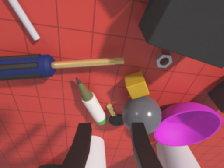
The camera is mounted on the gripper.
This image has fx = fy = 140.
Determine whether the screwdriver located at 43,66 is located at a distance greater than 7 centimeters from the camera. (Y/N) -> Y.
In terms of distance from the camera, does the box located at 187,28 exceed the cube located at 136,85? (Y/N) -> N.
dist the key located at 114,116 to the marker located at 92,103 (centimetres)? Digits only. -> 5.8
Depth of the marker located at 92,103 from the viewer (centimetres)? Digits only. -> 19.0
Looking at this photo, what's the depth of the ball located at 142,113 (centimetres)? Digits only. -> 16.9
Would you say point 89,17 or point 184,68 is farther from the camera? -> point 184,68
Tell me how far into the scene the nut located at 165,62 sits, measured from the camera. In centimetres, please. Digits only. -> 16.8
